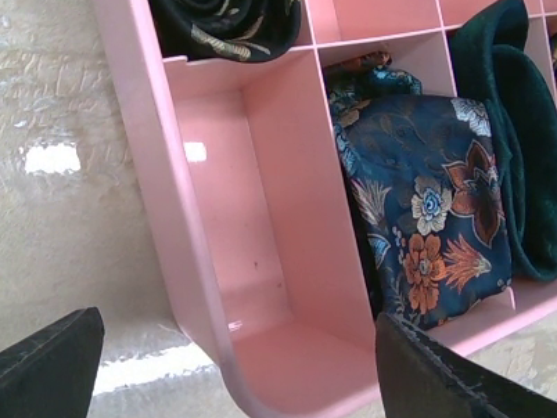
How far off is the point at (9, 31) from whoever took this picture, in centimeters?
20.5 cm

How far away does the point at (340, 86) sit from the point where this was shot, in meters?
0.223 m

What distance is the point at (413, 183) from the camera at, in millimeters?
193 mm

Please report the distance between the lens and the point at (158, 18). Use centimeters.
16.1 cm

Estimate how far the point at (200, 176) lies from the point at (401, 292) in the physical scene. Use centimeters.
10.0 cm

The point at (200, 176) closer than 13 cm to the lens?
no

